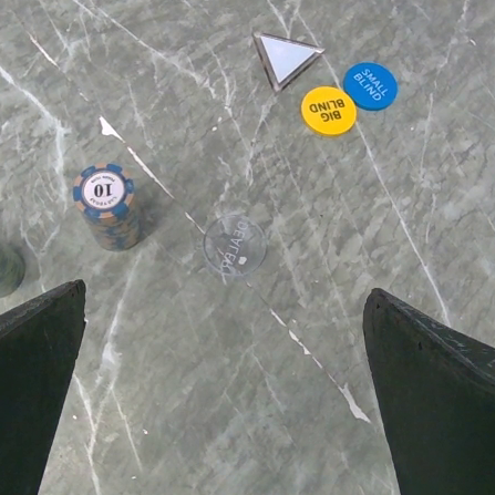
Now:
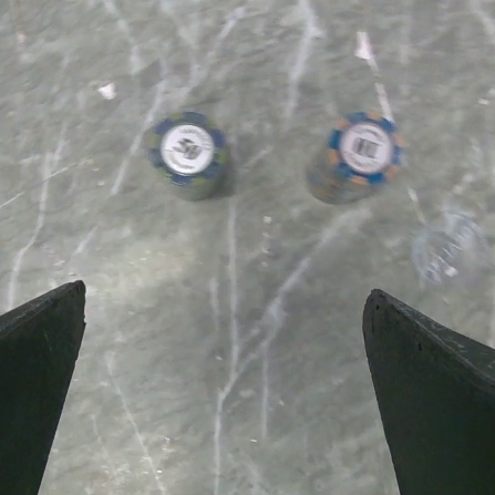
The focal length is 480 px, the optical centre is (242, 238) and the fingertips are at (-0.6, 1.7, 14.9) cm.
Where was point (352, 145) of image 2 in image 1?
[92, 192]
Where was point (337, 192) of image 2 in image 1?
[109, 234]
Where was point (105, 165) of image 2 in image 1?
out of view
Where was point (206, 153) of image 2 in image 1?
out of view
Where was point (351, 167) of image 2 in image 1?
[96, 208]
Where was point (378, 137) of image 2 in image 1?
[110, 179]
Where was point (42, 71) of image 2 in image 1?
out of view
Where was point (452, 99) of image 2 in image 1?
[190, 136]
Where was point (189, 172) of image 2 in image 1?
out of view
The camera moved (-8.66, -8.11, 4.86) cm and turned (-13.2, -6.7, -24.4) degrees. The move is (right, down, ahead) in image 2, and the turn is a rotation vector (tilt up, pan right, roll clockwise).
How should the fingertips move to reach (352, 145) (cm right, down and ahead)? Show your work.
In image 1: (92, 192)
Lens distortion: small
Corrected for the turn = (92, 192) rotated by (13.2, 6.7, 24.4) degrees = (200, 32)
Parallax in x = 200 - 352 = -152 px
Pixels from centre = 200 - 242 = -42 px
Depth = (focal length × move right - pixels from centre × move ahead) / parallax = (480 × (-8.66) - (-42) × 4.86) / (-152) = (-4156.8 - (-204.12)) / (-152) = -3952.68 / (-152) = 26.0 cm
Right of the camera = (x - centre x) × depth / focal length = (352 - 242) × 26.0 / 480 = 6.0 cm
Down from the camera = (y - centre y) × depth / focal length = (145 - 238) × 26.0 / 480 = -5.0 cm
Offset = (right, down, depth) - fingertips = (6.0, -5.0, 26.0) - (-0.6, 1.7, 14.9) = (6.6, -6.7, 11.1) cm
Between the fingers? no
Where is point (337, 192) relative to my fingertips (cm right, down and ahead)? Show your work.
In image 1: (109, 234)
Lens distortion: small
Corrected for the turn = (109, 234) rotated by (13.2, 6.7, 24.4) degrees = (199, 81)
Parallax in x = 199 - 337 = -138 px
Pixels from centre = 199 - 242 = -43 px
Depth = (focal length × move right - pixels from centre × move ahead) / parallax = (480 × (-8.66) - (-43) × 4.86) / (-138) = (-4156.8 - (-208.98)) / (-138) = -3947.82 / (-138) = 28.6 cm
Right of the camera = (x - centre x) × depth / focal length = (337 - 242) × 28.6 / 480 = 5.7 cm
Down from the camera = (y - centre y) × depth / focal length = (192 - 238) × 28.6 / 480 = -2.7 cm
Offset = (right, down, depth) - fingertips = (5.7, -2.7, 28.6) - (-0.6, 1.7, 14.9) = (6.3, -4.4, 13.7) cm
Between the fingers? no
